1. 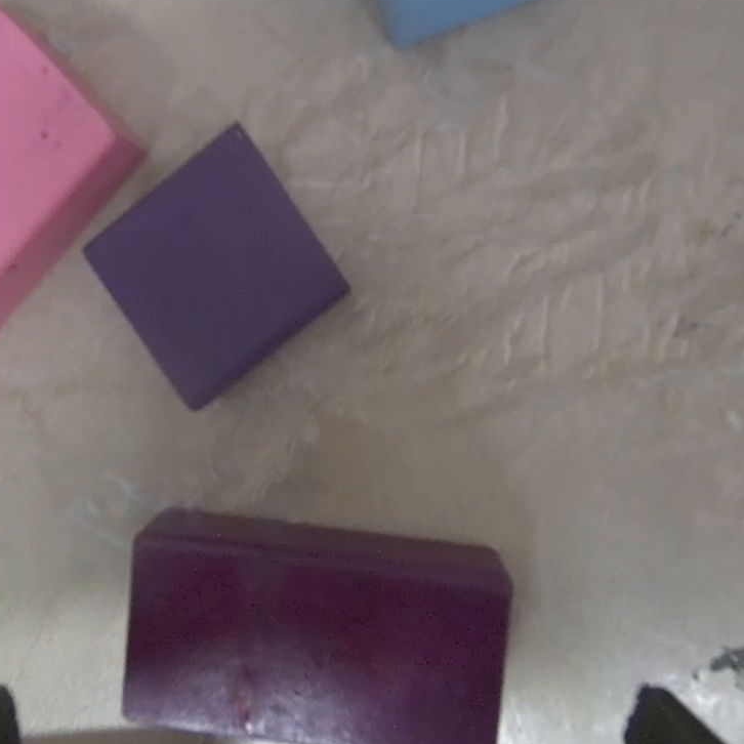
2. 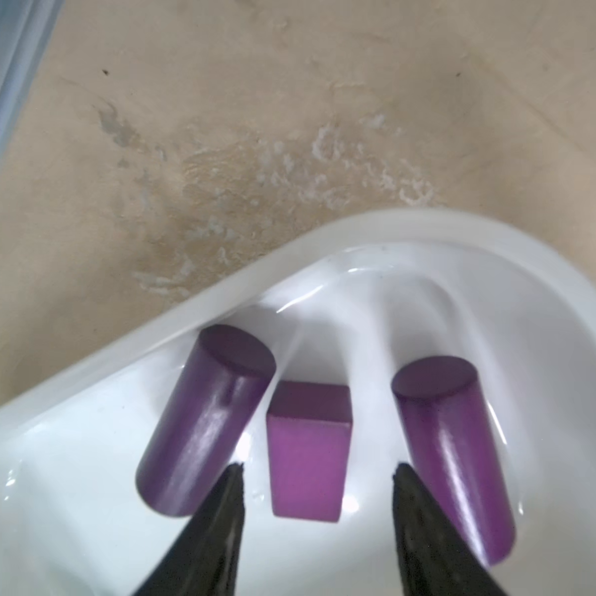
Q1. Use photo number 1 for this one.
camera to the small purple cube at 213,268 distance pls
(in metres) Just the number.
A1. 0.106

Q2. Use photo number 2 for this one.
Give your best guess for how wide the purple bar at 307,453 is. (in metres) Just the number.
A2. 0.028

